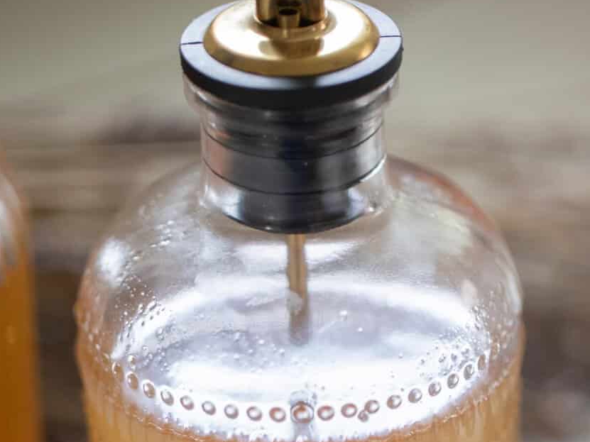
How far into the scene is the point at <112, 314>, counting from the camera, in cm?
That's 47.3 cm.

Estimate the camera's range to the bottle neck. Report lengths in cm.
That's 44.5 cm.

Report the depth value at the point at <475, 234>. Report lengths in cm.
Maybe 48.6 cm.

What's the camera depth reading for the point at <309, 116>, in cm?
It's about 43.8 cm away.

